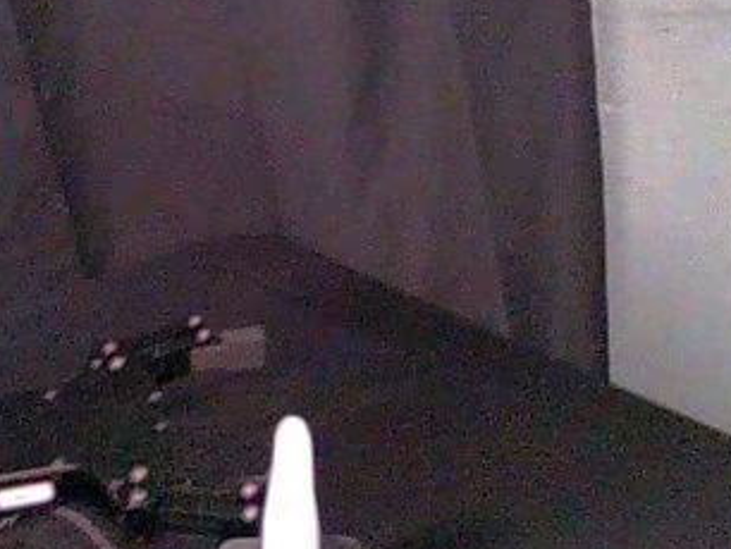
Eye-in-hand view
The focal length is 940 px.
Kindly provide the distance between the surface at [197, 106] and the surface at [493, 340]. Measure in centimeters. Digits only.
34.5
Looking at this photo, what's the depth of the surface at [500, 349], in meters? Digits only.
0.638
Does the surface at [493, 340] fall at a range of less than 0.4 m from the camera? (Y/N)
N
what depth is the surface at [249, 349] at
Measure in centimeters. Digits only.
42.8
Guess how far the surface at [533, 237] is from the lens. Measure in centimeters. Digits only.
92.4
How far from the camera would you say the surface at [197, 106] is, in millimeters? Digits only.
818
